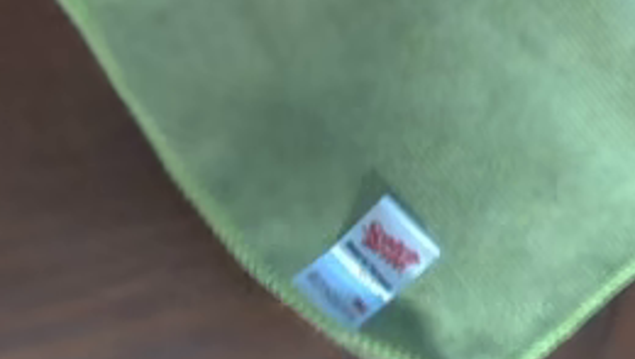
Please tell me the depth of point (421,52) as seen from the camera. It's roughly 0.221 m from the lens.
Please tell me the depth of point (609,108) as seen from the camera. It's roughly 0.223 m from the lens.
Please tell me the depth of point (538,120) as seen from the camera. It's roughly 0.221 m from the lens.
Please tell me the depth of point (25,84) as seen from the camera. It's roughly 0.214 m from the lens.
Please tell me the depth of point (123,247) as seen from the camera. It's roughly 0.210 m from the lens.
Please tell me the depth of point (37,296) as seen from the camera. It's roughly 0.207 m from the lens.
